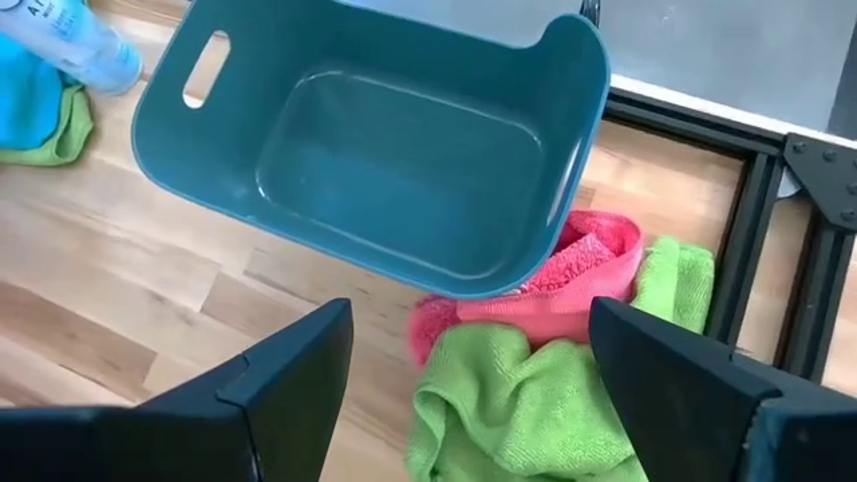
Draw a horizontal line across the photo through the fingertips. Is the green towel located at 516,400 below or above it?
Below.
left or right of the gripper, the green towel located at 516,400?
Right.
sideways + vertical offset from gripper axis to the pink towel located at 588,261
Right 9.2 cm; down 6.0 cm.
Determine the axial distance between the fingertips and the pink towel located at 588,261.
17.6 cm.
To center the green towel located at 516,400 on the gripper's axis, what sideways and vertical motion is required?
Right 3.9 cm; down 13.5 cm.
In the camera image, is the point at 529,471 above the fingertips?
No.
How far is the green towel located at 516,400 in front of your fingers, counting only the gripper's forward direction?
12.6 cm.
